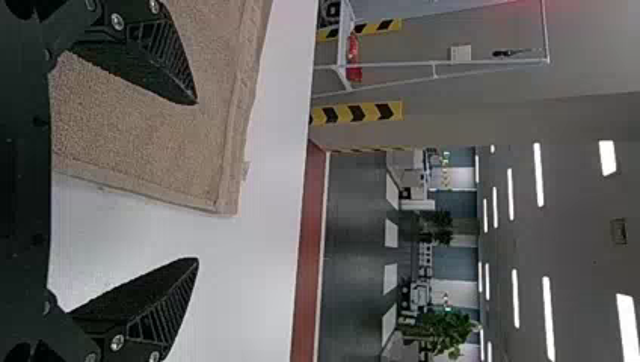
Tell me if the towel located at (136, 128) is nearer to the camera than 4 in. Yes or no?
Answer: no
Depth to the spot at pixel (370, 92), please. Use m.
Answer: 2.180 m
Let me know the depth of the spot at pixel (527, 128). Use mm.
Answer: 2236 mm
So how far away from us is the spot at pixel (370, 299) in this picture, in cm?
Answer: 518.9 cm
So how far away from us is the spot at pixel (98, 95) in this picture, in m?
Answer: 0.221 m
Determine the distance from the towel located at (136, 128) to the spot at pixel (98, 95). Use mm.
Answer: 34 mm
